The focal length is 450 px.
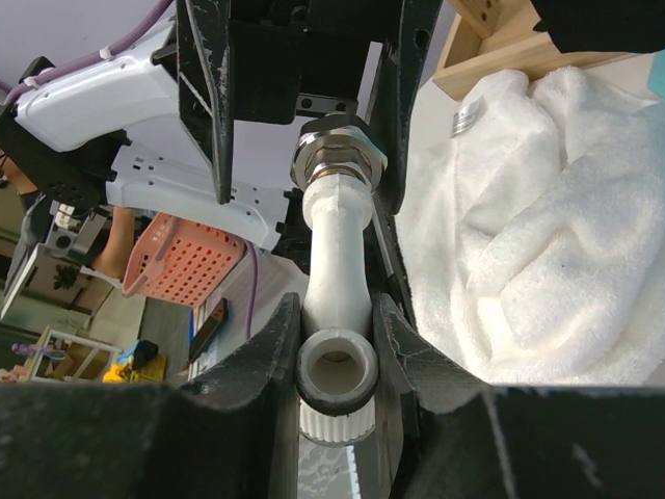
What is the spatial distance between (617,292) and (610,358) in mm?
44

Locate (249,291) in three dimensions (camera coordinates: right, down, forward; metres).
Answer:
(-0.165, 0.084, 0.905)

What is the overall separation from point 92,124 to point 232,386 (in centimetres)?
40.9

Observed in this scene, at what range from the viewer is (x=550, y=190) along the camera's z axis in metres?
0.353

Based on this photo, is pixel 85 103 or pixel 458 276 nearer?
pixel 85 103

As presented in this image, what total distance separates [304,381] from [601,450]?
82mm

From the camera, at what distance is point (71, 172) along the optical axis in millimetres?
452

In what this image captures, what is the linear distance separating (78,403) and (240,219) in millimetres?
490

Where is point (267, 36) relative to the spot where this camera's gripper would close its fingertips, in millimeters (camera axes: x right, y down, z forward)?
(-33, -119, 66)

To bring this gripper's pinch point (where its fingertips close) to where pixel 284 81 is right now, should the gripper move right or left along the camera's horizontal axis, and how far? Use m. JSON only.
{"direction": "left", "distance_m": 0.027}

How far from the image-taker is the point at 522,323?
321 millimetres

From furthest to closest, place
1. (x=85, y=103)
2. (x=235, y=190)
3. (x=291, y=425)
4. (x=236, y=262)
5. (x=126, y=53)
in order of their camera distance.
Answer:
1. (x=236, y=262)
2. (x=235, y=190)
3. (x=85, y=103)
4. (x=126, y=53)
5. (x=291, y=425)

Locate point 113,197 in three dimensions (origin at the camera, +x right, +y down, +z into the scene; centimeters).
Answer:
(-23.5, -5.6, 48.7)

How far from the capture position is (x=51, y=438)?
0.108 feet

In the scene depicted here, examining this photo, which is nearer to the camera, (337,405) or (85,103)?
(337,405)

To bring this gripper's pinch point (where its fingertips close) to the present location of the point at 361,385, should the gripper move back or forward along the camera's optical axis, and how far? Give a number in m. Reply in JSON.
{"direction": "back", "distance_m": 0.040}

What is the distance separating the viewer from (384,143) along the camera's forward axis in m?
0.206

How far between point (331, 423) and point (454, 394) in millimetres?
56

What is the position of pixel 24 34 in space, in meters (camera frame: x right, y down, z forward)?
(-0.451, -0.315, 0.665)

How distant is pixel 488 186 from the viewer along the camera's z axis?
0.460m

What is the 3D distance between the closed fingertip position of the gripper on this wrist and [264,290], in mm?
716

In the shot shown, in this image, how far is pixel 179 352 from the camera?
3469 millimetres

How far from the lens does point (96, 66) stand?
0.373 m

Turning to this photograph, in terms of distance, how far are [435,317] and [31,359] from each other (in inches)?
207.62

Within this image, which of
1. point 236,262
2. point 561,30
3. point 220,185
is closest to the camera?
point 220,185

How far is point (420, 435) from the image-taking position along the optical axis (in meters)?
0.057
